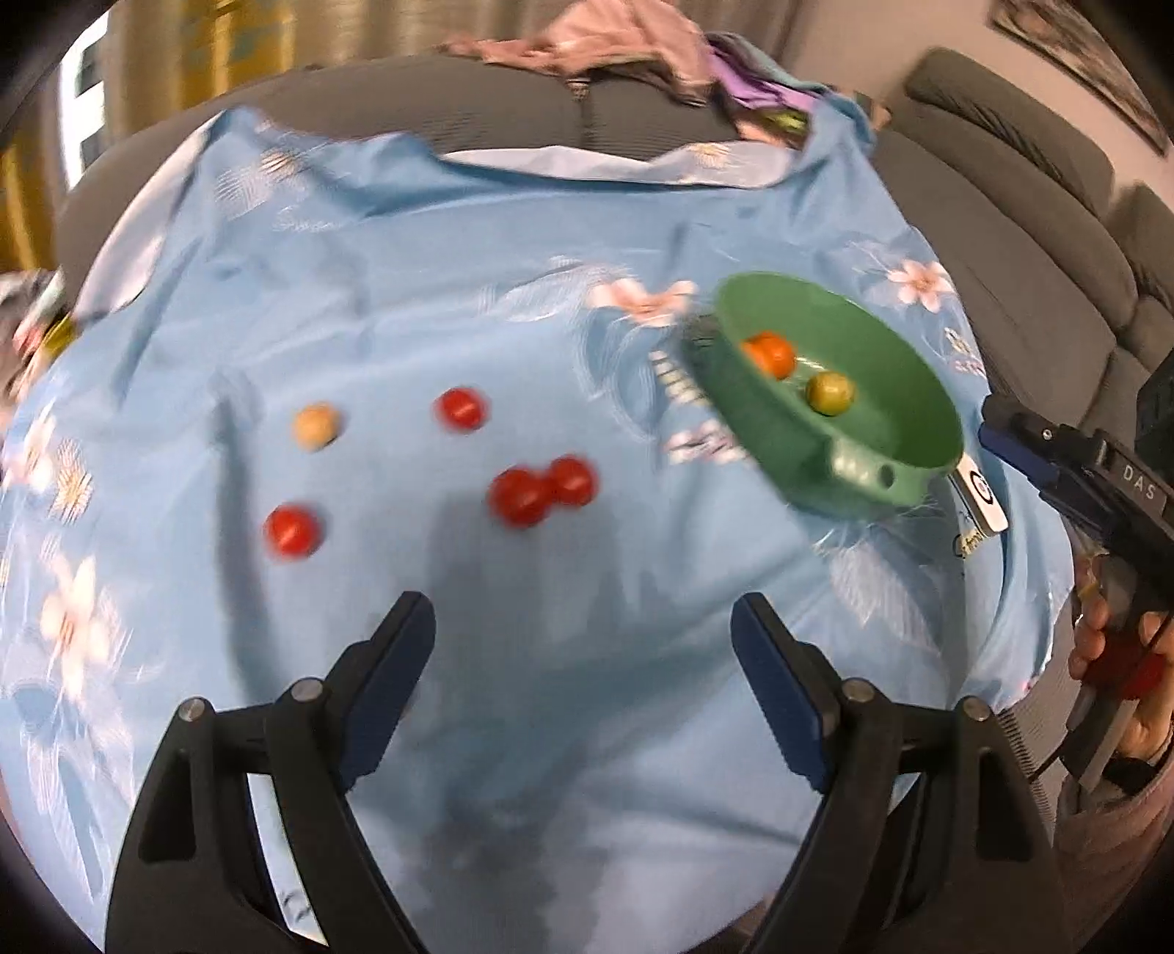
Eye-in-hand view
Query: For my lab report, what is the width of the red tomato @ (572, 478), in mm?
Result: 23
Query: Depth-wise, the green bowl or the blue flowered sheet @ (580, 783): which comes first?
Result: blue flowered sheet
